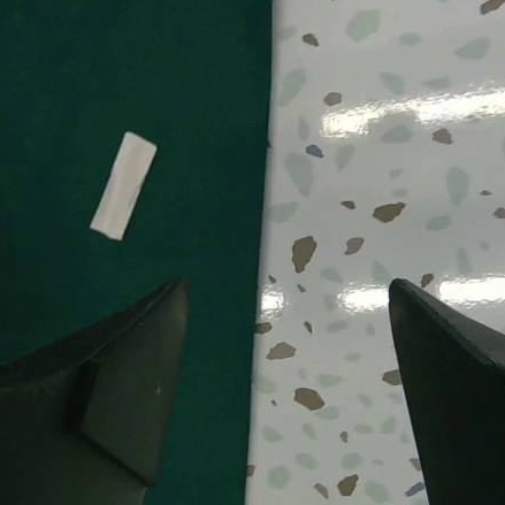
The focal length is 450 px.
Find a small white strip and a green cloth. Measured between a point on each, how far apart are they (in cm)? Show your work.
Small white strip: at (136, 154), depth ≈ 29.1 cm
Green cloth: at (54, 53), depth ≈ 28.5 cm
Gap in the image plane ≈ 8.2 cm
Depth gap = 29.1 - 28.5 = 0.6 cm
Straight-line distance = √(gap in the image plane² + depth gap²) = √(8.2² + 0.6²) = 8.2 cm
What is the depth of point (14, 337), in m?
0.343
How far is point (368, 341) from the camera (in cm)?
29.0
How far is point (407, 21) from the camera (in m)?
0.245
